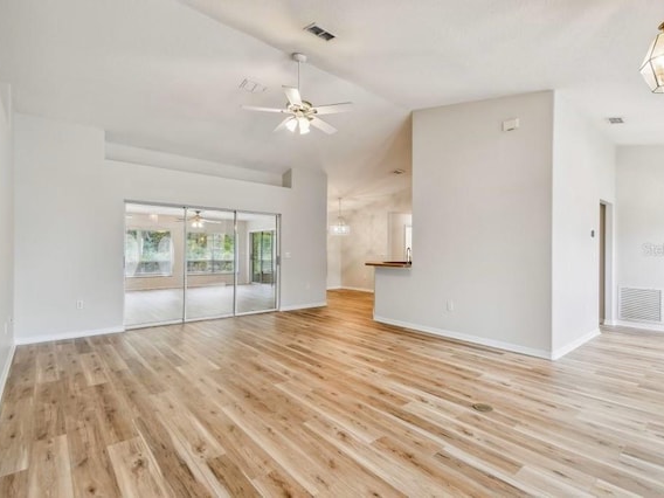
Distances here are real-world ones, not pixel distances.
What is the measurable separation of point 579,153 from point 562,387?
320 cm

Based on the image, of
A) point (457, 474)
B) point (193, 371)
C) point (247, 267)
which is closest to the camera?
point (457, 474)

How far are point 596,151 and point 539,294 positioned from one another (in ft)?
8.92

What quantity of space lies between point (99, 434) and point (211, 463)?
37.9 inches

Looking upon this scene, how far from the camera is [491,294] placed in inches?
183

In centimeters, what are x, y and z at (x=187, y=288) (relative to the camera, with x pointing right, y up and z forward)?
(-268, -73, 657)

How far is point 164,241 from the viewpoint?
7176 mm

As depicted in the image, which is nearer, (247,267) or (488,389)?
(488,389)

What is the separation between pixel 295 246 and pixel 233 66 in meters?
4.05

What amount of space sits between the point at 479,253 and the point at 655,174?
3.69 m

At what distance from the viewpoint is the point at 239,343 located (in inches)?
192

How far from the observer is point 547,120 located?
4194mm

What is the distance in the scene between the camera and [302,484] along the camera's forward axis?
6.40 feet

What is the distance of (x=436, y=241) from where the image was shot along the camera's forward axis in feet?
17.2

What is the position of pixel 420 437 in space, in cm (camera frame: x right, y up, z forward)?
(61, -131, 242)

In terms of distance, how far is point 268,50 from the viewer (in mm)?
3956

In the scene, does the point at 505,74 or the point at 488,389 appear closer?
the point at 488,389

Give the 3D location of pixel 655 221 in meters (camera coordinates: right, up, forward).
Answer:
(5.34, 0.45, 5.71)

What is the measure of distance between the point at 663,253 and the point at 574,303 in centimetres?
247

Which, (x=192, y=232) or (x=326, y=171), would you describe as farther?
(x=326, y=171)

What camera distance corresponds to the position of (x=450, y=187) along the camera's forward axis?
201 inches

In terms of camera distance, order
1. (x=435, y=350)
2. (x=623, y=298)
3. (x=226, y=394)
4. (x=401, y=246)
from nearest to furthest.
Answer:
(x=226, y=394), (x=435, y=350), (x=623, y=298), (x=401, y=246)

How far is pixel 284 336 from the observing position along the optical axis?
5.30m
